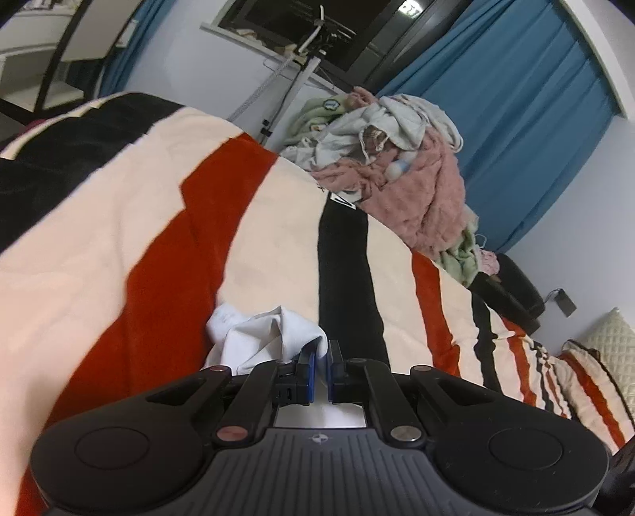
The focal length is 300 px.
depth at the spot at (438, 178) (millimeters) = 1031
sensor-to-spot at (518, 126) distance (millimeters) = 1301
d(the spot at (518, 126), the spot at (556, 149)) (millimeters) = 411
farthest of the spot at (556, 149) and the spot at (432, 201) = spot at (556, 149)
